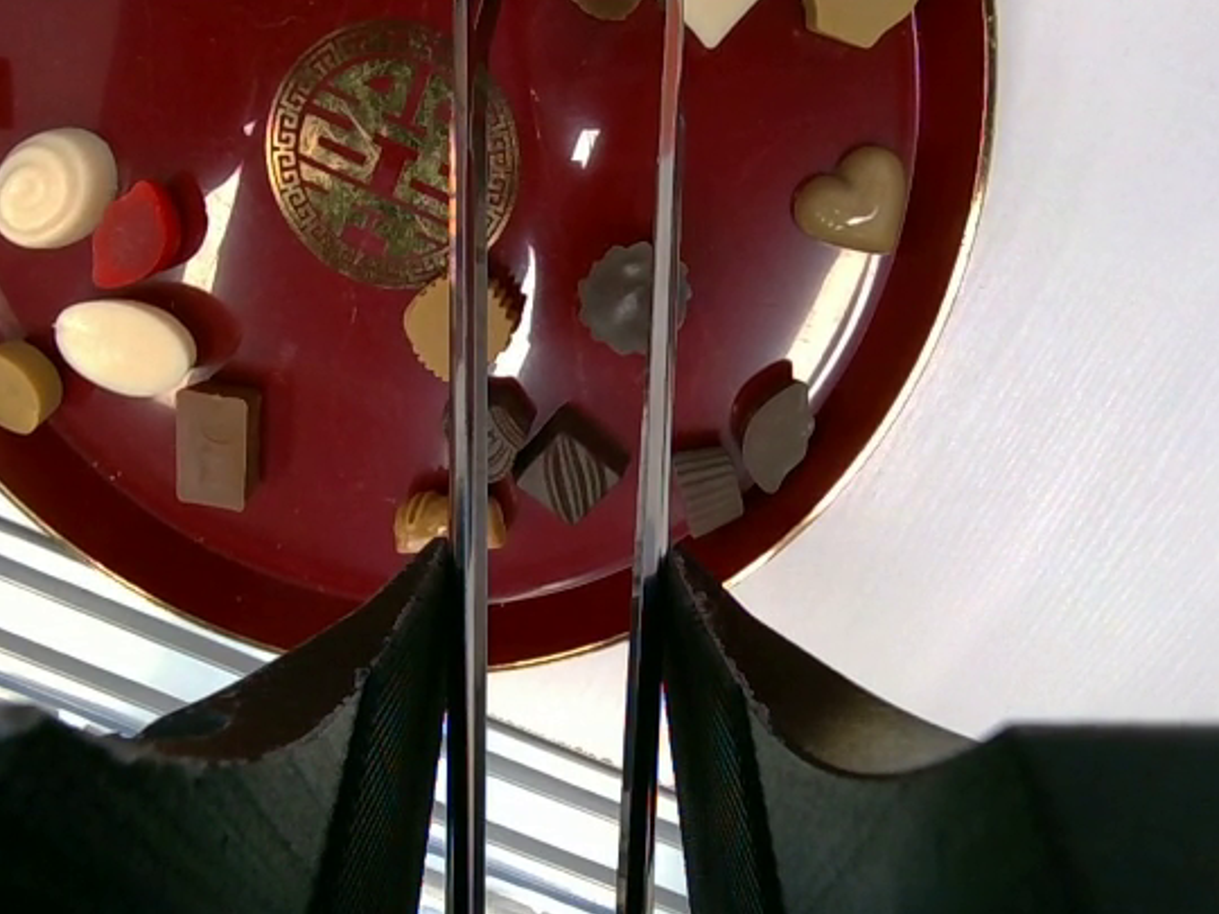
how far away is the round red plate from the camera in this shot
[inches] A rough figure will do. Format: JSON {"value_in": 9}
Check whether the chocolate at (x=220, y=418) measures more than 0.38 inches from side to side. Format: JSON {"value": true}
From where this photo was taken, how far away is the gold round emblem, in inches? A rough figure will do. Format: JSON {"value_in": 9}
depth of the chocolate at (x=220, y=418)
[inches] A rough figure will do. Format: JSON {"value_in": 10}
